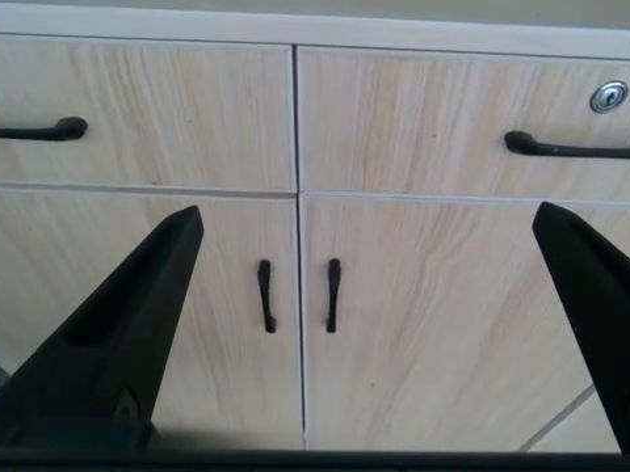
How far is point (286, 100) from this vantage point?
32.6 cm

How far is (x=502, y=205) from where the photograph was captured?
0.422 m

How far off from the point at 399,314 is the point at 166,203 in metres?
0.334

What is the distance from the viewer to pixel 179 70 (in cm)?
31.0

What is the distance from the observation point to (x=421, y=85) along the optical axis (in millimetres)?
315

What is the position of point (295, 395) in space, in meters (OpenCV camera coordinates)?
(-0.036, 0.308, 0.833)

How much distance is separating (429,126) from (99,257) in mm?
379

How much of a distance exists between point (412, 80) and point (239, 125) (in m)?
0.137

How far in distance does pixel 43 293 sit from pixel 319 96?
1.488 feet

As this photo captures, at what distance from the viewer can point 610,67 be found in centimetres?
29.9

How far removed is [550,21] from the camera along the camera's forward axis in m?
0.286

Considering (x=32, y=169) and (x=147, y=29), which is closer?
(x=147, y=29)

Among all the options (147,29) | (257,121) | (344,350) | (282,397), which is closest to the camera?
(147,29)

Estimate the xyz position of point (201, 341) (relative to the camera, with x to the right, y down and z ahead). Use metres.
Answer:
(-0.169, 0.159, 0.655)

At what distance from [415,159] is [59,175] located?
1.027ft

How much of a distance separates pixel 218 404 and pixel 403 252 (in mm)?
603

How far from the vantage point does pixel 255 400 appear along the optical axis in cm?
86.0

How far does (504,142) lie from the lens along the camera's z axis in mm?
359

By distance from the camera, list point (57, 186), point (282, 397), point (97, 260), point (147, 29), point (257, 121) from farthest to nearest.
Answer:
point (282, 397) > point (97, 260) > point (57, 186) > point (257, 121) > point (147, 29)

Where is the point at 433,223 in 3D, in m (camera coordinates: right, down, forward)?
(0.122, -0.012, 0.440)

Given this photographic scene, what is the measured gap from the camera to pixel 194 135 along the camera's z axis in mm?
354

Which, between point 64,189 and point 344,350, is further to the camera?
point 344,350

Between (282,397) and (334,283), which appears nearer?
(334,283)
